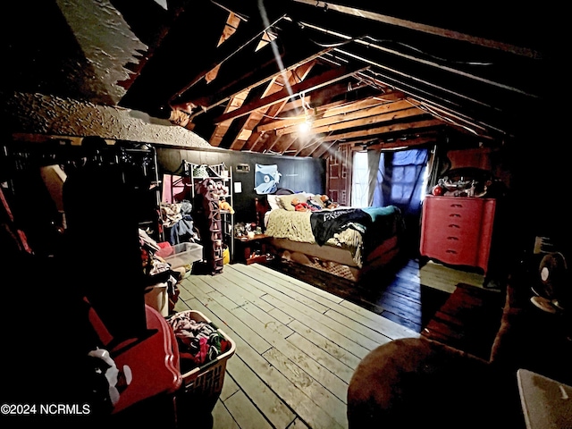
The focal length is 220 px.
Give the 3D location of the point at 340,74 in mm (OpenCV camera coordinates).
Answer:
(500, -1294, 2008)

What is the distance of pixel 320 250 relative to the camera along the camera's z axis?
13.1 feet

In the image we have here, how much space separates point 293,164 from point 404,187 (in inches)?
113

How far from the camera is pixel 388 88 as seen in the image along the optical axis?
2572mm

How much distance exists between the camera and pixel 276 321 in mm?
2551

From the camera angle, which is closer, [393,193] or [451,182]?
[451,182]

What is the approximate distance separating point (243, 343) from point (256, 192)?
350 cm

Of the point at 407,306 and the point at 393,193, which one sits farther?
the point at 393,193

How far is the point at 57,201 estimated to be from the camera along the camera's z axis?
5.62 ft

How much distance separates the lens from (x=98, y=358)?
83 centimetres

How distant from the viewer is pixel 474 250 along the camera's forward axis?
364 cm

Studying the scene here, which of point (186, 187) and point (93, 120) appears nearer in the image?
point (93, 120)

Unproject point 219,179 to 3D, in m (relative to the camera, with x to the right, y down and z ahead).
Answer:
(-1.36, -0.72, 4.43)

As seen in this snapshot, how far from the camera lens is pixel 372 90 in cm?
307

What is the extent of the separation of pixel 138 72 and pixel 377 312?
3.69 meters

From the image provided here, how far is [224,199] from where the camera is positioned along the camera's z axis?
441 centimetres

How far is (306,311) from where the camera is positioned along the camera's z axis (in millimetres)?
2740

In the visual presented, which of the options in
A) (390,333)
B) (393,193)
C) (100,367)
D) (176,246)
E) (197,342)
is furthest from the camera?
(393,193)

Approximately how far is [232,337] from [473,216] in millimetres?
4096

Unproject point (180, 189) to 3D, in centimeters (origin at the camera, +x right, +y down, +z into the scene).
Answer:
(-198, -46, 409)

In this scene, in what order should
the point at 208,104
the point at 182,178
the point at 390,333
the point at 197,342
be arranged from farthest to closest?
the point at 182,178, the point at 208,104, the point at 390,333, the point at 197,342

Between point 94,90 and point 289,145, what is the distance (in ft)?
12.1

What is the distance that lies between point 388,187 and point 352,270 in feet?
10.3
